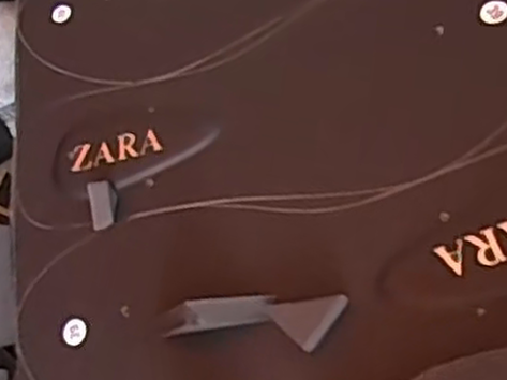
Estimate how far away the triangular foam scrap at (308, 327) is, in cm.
29.6
